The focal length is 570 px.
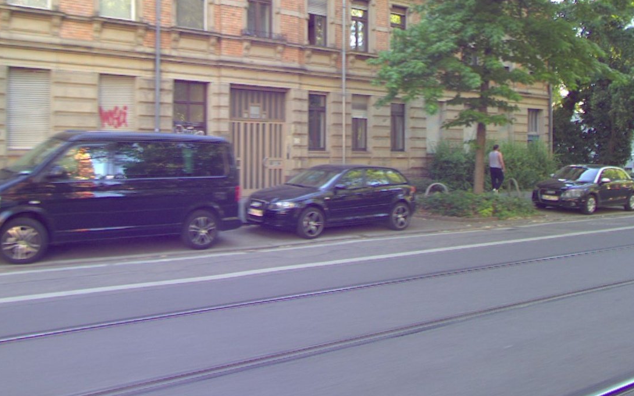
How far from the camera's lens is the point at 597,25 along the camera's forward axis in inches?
1095

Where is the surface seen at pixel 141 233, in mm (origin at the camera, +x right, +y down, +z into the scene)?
(-3363, 657, 10702)

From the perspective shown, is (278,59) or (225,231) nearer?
(225,231)

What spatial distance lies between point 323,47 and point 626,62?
16.1m

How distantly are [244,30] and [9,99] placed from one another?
7.27m

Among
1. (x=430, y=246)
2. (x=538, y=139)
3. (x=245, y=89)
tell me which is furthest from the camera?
(x=538, y=139)

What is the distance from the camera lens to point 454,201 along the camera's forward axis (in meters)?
15.6

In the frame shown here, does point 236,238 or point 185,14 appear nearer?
point 236,238

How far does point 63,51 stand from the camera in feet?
48.1

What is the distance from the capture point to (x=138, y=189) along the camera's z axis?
9259 mm

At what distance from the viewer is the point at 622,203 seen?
65.6ft

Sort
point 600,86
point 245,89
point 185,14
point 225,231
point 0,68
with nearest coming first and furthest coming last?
point 225,231 → point 0,68 → point 185,14 → point 245,89 → point 600,86

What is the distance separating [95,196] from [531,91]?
78.8ft

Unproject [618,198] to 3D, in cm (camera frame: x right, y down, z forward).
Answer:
(962, -4, 1977)

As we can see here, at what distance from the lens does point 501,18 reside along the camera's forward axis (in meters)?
14.9

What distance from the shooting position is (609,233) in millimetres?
11505

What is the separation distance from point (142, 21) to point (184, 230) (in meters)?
8.28

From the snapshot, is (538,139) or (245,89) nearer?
(245,89)

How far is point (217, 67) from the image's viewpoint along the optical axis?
17537 mm

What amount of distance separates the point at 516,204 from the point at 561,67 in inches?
147

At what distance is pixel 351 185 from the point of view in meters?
12.5

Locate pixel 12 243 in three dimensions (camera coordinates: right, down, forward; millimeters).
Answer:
(-4550, 677, 8199)

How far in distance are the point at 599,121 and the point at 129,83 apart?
83.7ft
